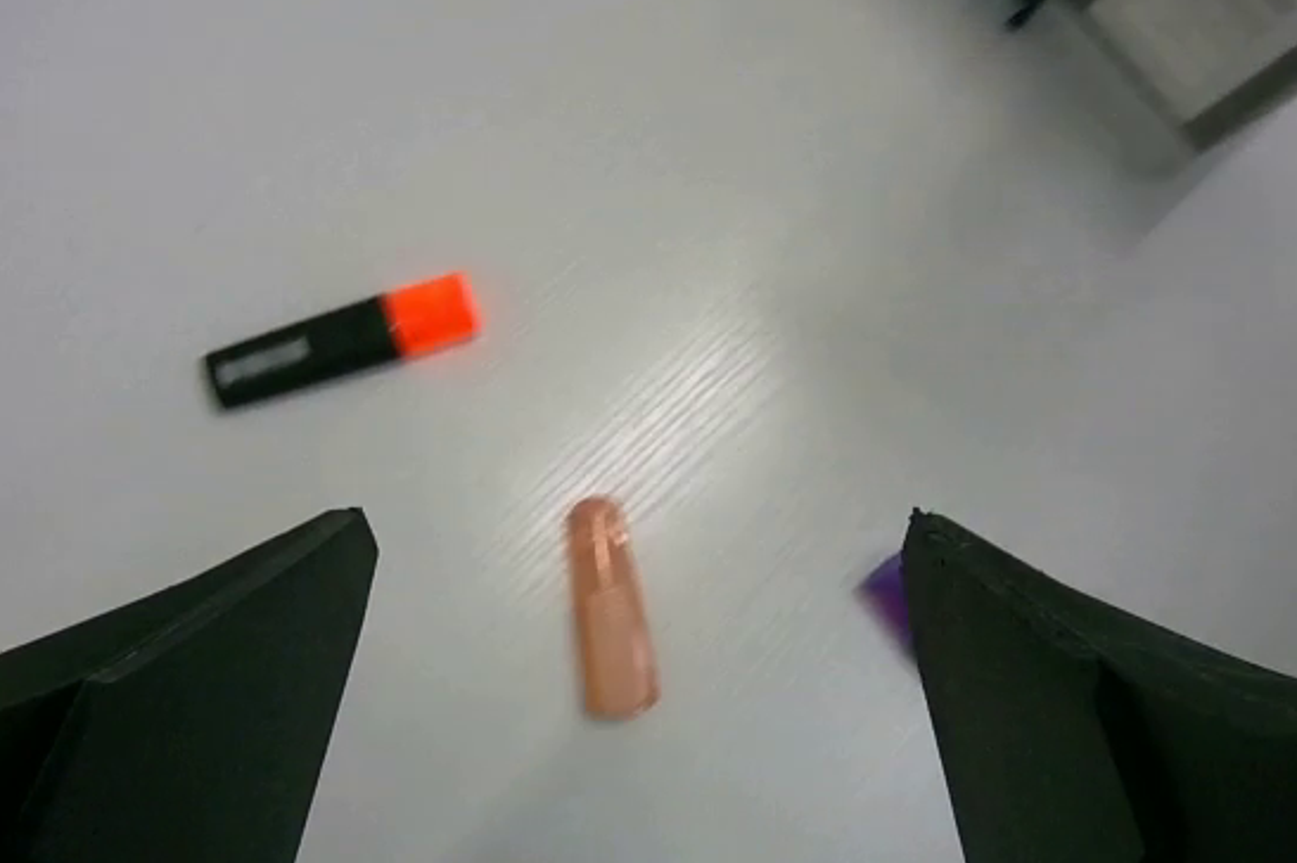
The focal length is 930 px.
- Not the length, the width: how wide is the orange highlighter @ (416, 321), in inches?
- 1.0 inches.
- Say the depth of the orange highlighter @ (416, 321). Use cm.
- 36.8 centimeters.
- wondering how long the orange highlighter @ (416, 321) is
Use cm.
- 10.3 centimeters.
